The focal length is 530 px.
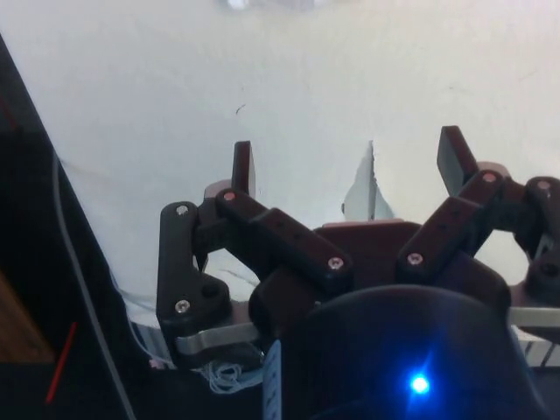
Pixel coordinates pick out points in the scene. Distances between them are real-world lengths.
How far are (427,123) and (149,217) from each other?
0.373 metres

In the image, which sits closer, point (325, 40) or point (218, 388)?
point (325, 40)

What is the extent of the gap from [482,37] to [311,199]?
268 mm

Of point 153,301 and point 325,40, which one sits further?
point 153,301

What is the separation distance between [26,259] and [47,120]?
2.318 ft

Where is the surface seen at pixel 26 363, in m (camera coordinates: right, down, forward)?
(-0.497, 0.281, 1.048)

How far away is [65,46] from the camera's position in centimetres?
54.2

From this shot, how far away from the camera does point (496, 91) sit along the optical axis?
1.849ft

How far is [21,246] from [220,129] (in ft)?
2.737

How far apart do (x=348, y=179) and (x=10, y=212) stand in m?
0.976

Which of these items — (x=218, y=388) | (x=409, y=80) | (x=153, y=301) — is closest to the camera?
(x=409, y=80)

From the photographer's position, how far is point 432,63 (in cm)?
54.3

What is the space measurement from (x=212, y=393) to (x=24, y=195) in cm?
71.0

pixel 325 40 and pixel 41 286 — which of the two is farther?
pixel 41 286

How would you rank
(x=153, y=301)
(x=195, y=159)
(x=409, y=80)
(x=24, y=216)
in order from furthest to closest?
(x=24, y=216) > (x=153, y=301) > (x=195, y=159) > (x=409, y=80)

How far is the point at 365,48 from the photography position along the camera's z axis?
53.3cm

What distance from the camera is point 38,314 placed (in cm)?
112.1

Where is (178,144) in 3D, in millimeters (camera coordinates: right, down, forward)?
(-121, -88, 624)

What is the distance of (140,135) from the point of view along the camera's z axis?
61.7 cm

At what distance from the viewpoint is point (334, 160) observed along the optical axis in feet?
2.080

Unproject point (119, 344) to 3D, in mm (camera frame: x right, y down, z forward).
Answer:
(-316, 243, 1043)

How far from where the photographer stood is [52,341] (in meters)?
1.076

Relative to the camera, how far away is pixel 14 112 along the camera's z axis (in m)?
1.447
